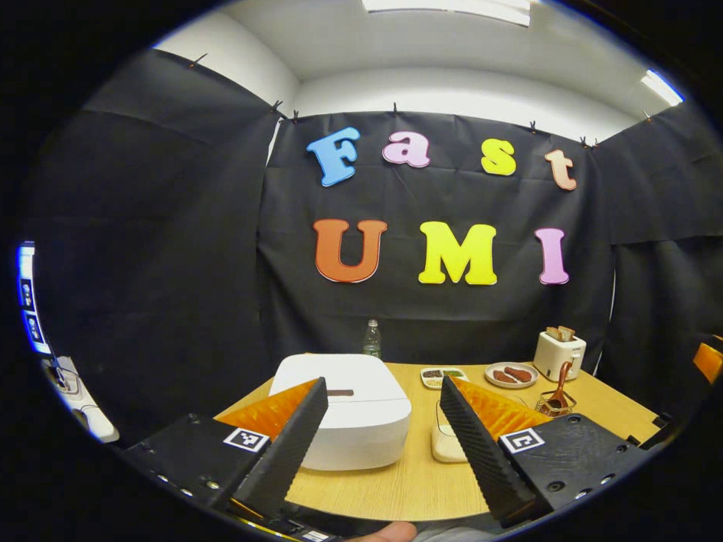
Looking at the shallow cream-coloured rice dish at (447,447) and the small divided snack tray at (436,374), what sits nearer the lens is the shallow cream-coloured rice dish.
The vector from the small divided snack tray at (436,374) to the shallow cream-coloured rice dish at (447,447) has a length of 42.0cm.
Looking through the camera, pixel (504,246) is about 92.9cm away.
